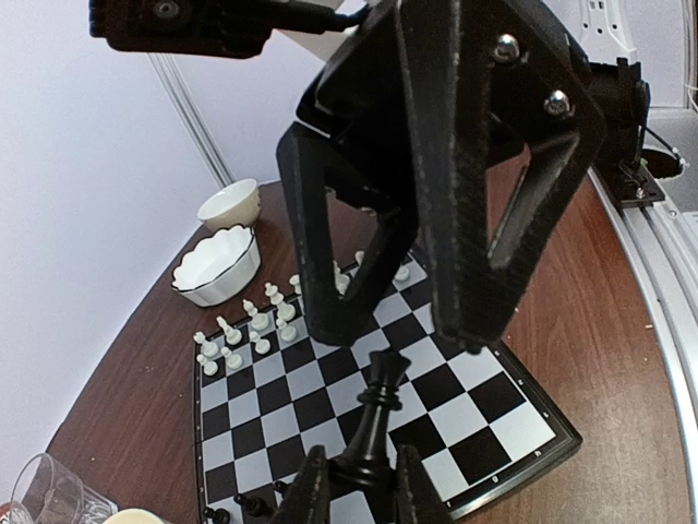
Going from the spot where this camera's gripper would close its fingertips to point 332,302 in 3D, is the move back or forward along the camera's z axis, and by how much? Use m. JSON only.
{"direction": "forward", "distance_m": 0.025}

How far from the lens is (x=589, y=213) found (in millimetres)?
357

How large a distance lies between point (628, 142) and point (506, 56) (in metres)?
0.416

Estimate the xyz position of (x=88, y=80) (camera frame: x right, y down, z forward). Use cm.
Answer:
(-50.4, -35.8, 49.2)

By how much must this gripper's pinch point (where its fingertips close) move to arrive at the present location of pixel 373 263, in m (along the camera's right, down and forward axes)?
(0.004, -0.056, 0.039)

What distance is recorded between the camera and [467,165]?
0.064m

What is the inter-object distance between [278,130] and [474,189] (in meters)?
0.750

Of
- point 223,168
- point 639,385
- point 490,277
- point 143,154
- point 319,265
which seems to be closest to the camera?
point 490,277

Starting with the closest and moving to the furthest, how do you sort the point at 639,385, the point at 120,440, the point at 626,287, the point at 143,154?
the point at 639,385 → the point at 626,287 → the point at 120,440 → the point at 143,154

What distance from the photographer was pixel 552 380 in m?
0.241

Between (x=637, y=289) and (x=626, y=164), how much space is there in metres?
0.195

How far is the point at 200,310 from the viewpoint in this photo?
47.7 centimetres

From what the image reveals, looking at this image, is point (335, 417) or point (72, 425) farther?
point (72, 425)

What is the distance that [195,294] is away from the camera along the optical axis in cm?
44.1

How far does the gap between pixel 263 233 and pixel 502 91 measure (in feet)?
1.769

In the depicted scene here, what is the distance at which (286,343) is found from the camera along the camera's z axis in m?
0.345

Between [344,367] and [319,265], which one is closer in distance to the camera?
[319,265]

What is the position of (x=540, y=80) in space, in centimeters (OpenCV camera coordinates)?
(4.3, -4.6, 7.2)

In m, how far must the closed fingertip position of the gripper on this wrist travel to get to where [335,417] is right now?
0.184

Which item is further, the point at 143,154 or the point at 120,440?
the point at 143,154

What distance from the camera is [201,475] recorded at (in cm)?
25.9

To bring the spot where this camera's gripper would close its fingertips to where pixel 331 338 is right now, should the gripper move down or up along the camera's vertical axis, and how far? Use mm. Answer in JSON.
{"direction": "up", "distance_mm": 32}

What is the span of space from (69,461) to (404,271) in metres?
0.489

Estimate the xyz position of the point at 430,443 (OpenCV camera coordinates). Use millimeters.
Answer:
(48, 115, 226)

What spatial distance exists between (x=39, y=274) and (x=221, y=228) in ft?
1.024

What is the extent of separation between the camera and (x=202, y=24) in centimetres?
8.2

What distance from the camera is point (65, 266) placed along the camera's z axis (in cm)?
46.2
